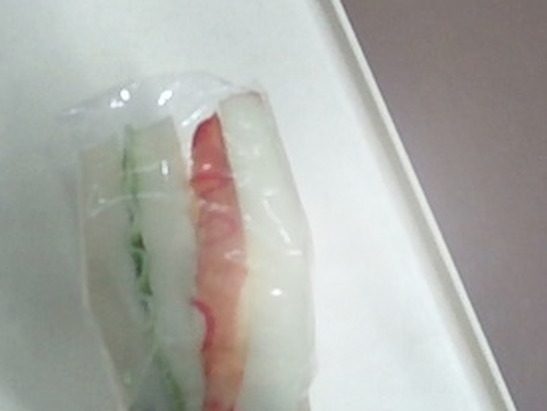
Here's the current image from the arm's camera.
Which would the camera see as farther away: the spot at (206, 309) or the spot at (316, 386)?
The spot at (316, 386).
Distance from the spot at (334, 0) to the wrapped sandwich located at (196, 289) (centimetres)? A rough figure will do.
19 cm.
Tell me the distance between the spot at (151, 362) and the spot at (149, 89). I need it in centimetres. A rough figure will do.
17 cm.
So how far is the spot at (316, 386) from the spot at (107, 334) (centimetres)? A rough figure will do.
16 cm.
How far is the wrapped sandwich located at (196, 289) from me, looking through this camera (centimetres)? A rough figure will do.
15 cm.
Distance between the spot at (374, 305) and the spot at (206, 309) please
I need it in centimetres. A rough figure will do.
17 cm.
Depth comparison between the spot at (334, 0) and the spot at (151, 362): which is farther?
The spot at (334, 0).
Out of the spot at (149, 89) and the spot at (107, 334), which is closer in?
The spot at (107, 334).
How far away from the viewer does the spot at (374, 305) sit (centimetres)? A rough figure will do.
30 cm.
